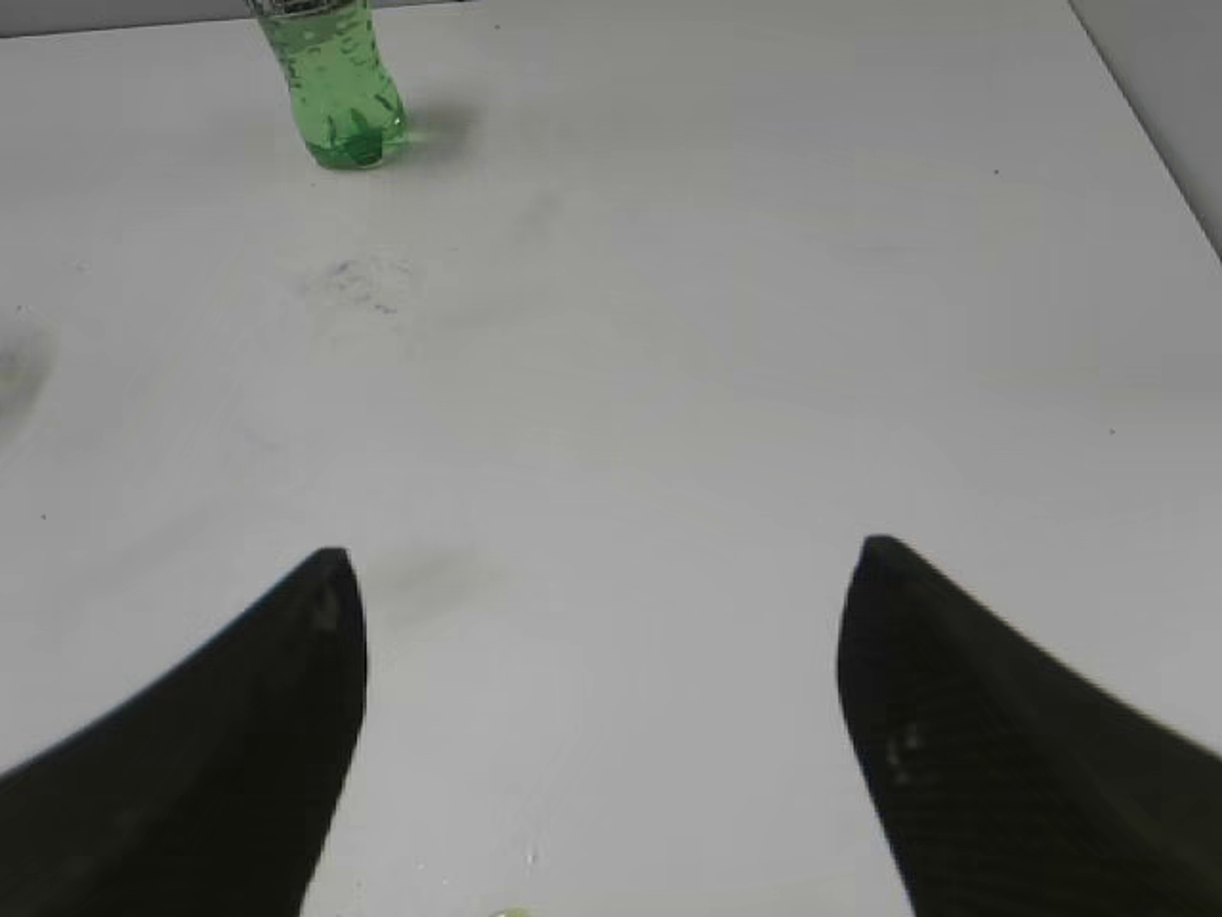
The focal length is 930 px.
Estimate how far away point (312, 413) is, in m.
0.435
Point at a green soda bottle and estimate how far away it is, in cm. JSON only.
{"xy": [350, 115], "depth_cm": 51.4}
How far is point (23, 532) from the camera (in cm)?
40.6
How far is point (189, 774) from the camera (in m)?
0.071
